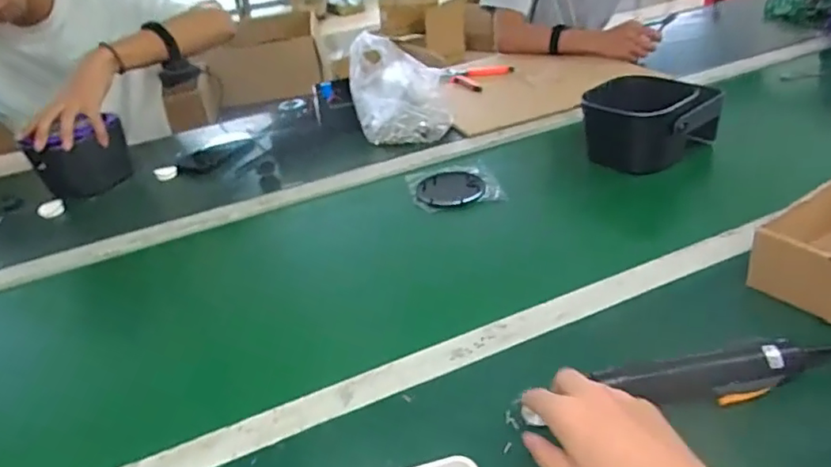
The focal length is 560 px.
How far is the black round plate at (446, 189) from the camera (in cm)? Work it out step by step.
Endpoints: (415, 192), (486, 186)
Real size ≈ 10.8 cm
Size in pixels = √((486 − 415)² + (192 − 186)²) = 71 px
Depth = focal length × real size / size in pixels = 560 × 10.8 / 71 = 85.2 cm
